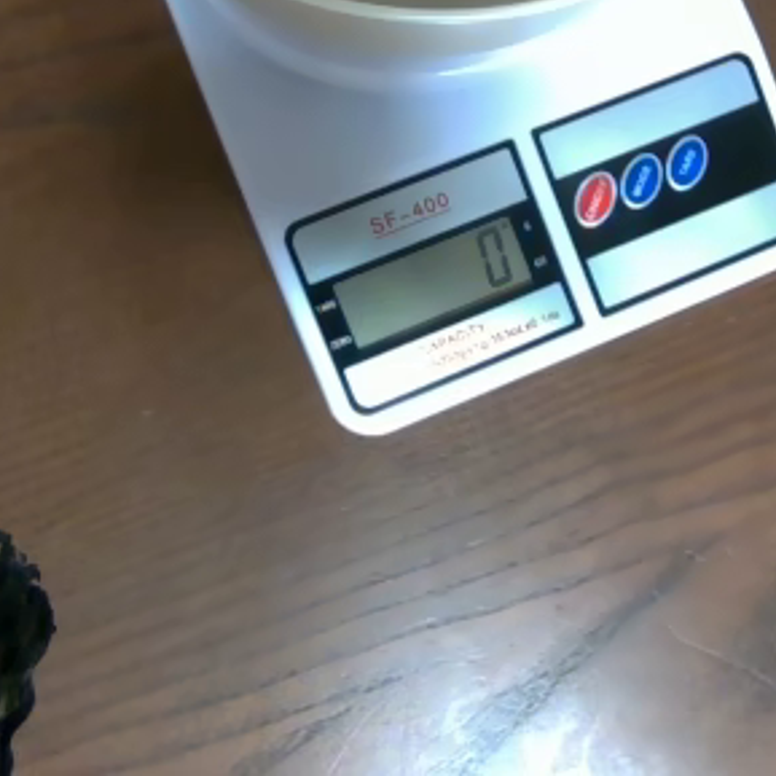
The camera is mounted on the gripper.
How far is the small white rectangular digital scale from where the picture was taken? Tell me briefly.
Answer: Looks like 24.0 centimeters.
How far is the display from where the picture was taken? Tell me briefly.
Answer: Looks like 23.8 centimeters.
Whats the length of the display
Tell me briefly.
Answer: It measures roughly 5.0 centimeters.
Could you tell me the width of the display? Tell me briefly.
Answer: About 1.9 centimeters.
distance the display seen at (465,269) and the small white rectangular digital scale seen at (514,202)
Tell me briefly.
Answer: Roughly 2.3 centimeters.
